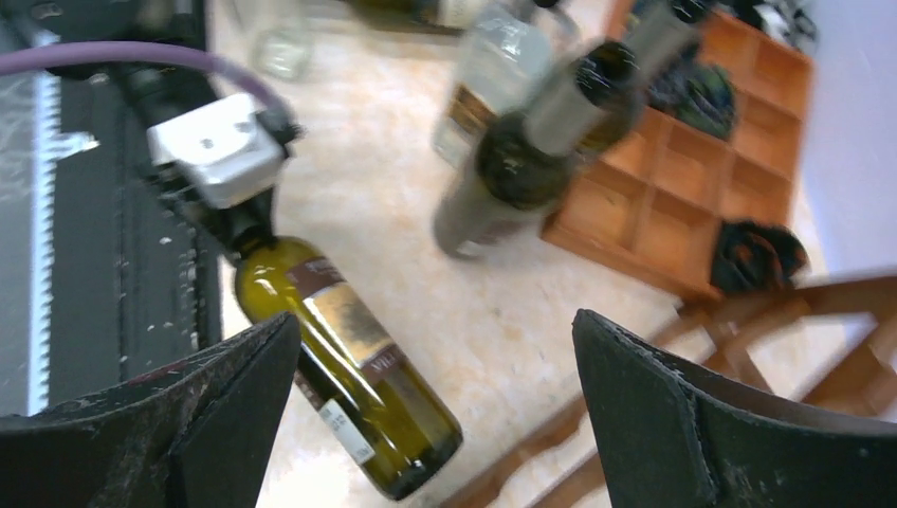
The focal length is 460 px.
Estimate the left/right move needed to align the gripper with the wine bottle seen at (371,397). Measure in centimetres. left: 4.7cm
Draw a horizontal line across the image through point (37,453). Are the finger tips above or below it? above
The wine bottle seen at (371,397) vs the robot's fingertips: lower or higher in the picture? lower
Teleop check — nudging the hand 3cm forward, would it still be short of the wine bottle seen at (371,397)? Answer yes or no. yes
